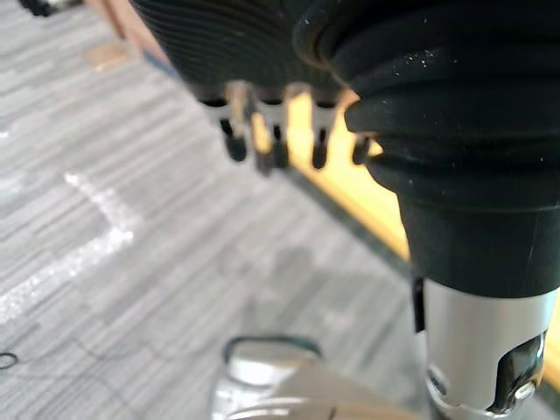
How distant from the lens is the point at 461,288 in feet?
0.237

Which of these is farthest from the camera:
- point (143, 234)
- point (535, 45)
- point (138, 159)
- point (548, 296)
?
point (138, 159)

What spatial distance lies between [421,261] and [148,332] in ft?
1.735

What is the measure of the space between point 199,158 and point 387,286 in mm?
529

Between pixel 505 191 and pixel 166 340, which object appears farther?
pixel 166 340

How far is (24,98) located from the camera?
704 millimetres

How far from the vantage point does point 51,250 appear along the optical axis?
1.721 feet

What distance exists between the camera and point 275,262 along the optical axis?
551 mm

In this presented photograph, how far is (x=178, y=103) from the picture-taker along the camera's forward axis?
74.4 cm

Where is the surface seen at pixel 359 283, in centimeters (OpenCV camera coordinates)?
(14.4, 13.1, 54.4)

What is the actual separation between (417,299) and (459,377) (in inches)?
1.12

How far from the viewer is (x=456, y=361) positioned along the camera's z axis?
8.6cm

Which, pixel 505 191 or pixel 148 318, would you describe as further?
pixel 148 318

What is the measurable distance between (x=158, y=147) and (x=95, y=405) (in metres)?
0.540

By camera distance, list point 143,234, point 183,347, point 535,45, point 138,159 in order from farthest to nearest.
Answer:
point 138,159
point 143,234
point 183,347
point 535,45

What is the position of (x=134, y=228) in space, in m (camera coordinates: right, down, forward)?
(-0.330, 0.018, 0.563)

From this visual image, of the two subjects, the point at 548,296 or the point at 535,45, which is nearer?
the point at 535,45

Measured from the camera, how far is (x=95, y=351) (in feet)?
1.495

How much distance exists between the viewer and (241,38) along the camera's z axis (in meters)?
0.078

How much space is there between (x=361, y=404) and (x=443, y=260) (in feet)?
0.658

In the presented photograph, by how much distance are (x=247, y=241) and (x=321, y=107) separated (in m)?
0.465

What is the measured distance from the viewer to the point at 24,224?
543 millimetres

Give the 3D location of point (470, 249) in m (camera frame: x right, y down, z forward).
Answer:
(0.044, 0.007, 0.065)
